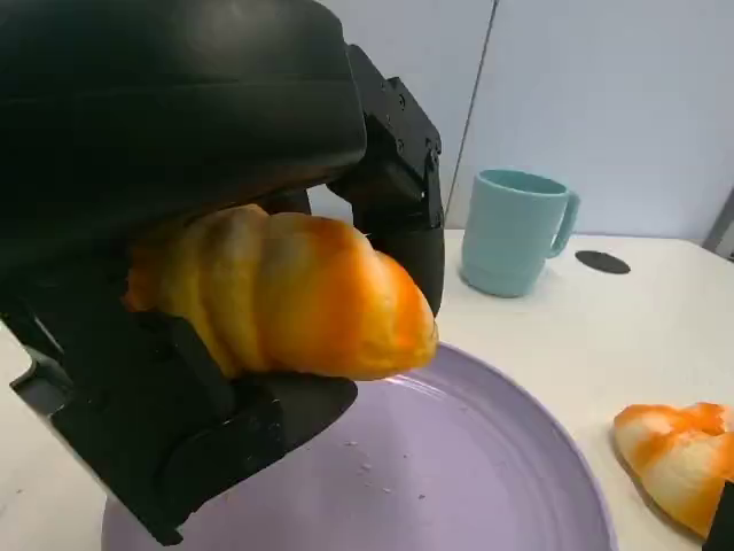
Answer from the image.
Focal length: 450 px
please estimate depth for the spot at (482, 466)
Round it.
0.23 metres
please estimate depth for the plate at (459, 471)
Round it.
0.22 metres
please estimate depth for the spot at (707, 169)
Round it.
0.54 metres
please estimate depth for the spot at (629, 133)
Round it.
0.49 metres
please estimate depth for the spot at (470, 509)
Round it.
0.21 metres
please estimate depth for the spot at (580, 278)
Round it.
0.46 metres
